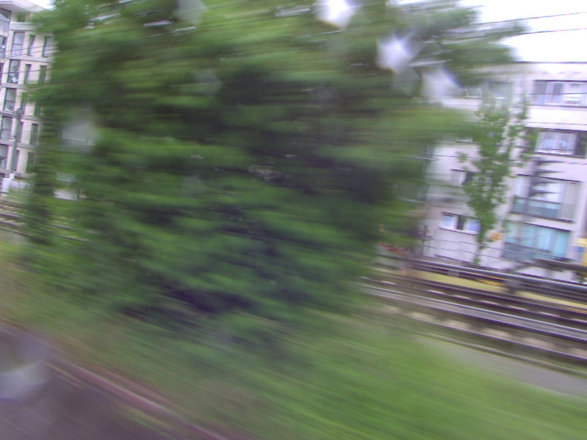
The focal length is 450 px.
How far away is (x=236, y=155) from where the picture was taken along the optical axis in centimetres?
354

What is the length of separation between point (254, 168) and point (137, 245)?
1252mm

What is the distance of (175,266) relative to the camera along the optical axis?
3.52 m

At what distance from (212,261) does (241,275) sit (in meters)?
0.27

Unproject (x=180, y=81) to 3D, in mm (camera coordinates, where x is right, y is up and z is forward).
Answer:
(-877, 1036, 3470)

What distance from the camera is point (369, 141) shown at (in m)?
3.10

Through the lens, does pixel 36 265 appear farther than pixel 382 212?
Yes

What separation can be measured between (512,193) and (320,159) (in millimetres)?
26895

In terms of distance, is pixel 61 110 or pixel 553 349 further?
pixel 553 349

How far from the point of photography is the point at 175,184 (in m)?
3.76

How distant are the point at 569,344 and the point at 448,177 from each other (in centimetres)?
605

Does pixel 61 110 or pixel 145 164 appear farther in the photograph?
pixel 61 110

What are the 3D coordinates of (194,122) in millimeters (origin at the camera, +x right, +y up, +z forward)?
(-857, 804, 3838)

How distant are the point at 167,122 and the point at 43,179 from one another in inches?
119

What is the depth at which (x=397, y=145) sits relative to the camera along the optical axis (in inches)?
101

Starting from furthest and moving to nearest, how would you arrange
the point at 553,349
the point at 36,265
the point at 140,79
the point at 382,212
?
the point at 553,349 > the point at 36,265 > the point at 382,212 > the point at 140,79

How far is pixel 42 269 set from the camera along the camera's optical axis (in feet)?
18.3

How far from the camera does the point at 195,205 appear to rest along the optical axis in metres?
3.60

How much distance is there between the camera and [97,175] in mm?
4089

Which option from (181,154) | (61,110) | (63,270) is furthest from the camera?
(63,270)

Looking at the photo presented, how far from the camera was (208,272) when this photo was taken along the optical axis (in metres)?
3.67

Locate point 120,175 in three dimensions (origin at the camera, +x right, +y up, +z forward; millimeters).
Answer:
(-1547, 380, 3967)

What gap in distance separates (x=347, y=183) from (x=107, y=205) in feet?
7.57
